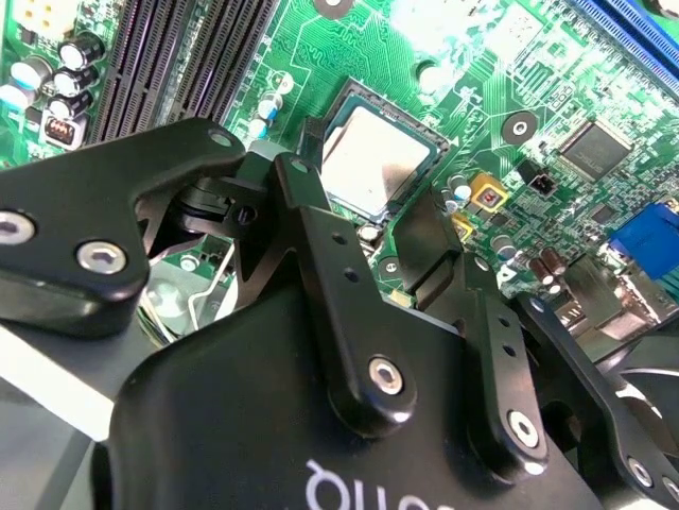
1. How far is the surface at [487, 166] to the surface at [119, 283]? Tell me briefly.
It comes to 131 mm.
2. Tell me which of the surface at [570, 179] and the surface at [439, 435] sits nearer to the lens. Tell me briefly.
The nearer one is the surface at [439, 435].
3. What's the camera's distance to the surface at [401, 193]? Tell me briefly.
The depth is 156 mm.
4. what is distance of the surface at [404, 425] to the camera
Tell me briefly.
That's 70 mm.
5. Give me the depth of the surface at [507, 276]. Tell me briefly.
188 mm or so.
